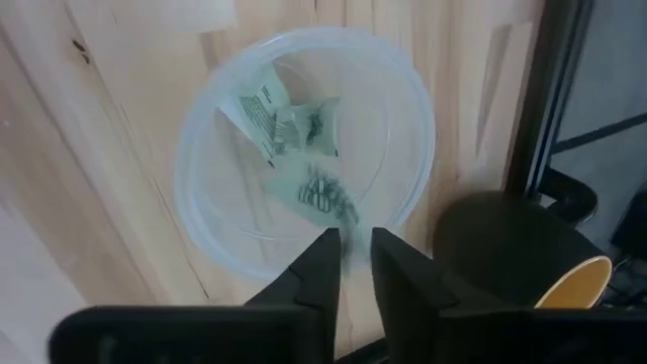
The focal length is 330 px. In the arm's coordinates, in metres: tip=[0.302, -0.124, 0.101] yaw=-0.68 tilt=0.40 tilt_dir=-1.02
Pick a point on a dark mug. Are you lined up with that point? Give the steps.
Dark mug: pixel (510, 257)
Going straight down, the gripper lands at: (273, 133)
Offset right in the image ≈ 0.151 m
Offset up in the image ≈ -0.089 m
Image right, in the arm's axes = (cos(yaw), sin(yaw)) = (cos(-0.68), sin(-0.68)) = (0.778, -0.629)
Image up, in the arm's axes = (-sin(yaw), cos(yaw)) = (0.629, 0.778)
Move = offset right × image right + offset up × image up = 0.151 × (0.778, -0.629) + (-0.089) × (0.629, 0.778) = (0.061, -0.164) m
Goal = tip + move = (0.302, -0.124) + (0.061, -0.164) = (0.363, -0.288) m
Length of the move = √(0.061² + (-0.164)²) = 0.175 m
Lined up (within 0.02 m)? 0.175 ≥ 0.02, so no
